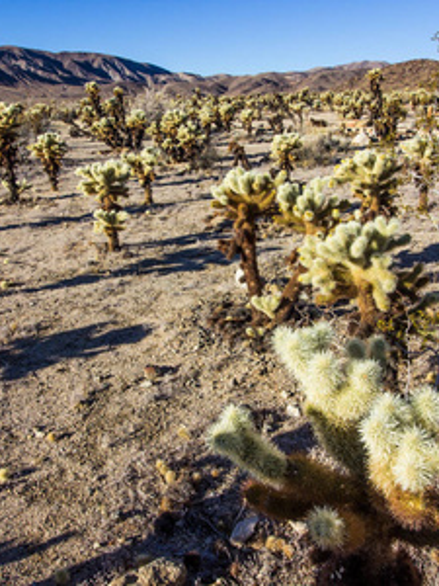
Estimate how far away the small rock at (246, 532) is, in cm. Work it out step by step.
Opposite edges: (258, 516), (231, 544)
Physical span ≈ 29.6 cm
Span in the image = √((258 − 231)² + (544 − 516)²) = 39 px
Focal length ≈ 470 px
Distance from the camera = focal length × physical span / span in the image = 470 × 29.6 / 39 = 356.7 cm
